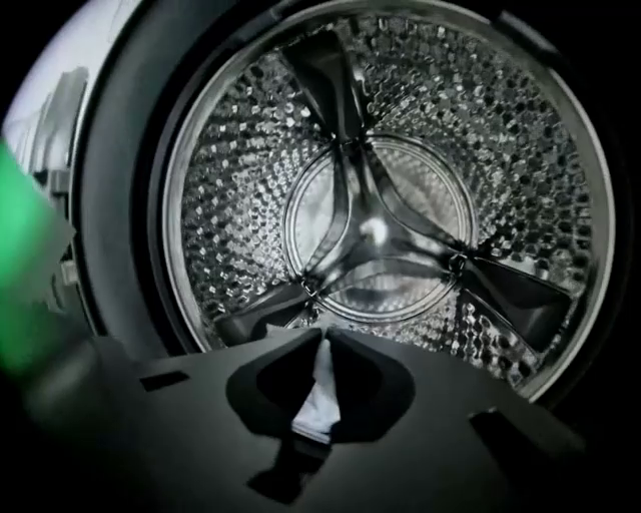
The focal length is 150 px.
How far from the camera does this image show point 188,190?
18.9 cm

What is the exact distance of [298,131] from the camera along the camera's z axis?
289 mm

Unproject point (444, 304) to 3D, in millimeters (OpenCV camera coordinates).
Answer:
(308, 124, 320)

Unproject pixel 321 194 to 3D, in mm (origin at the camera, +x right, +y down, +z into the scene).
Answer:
(-10, -180, 427)

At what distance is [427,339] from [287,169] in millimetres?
541

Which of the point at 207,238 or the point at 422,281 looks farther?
the point at 422,281

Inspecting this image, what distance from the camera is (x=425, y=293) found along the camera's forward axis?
365mm

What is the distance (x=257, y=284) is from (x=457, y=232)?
0.516m

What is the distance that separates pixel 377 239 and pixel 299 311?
0.939 ft

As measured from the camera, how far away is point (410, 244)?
1.218 feet

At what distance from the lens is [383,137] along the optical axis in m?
0.330

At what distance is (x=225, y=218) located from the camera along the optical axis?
271 mm

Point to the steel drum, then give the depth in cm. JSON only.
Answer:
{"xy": [401, 150], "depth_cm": 32.6}

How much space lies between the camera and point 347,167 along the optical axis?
0.383m

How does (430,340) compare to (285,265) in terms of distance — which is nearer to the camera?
(430,340)

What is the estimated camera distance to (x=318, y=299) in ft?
1.557

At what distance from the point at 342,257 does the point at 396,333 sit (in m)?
0.261

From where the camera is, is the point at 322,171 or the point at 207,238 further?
the point at 322,171
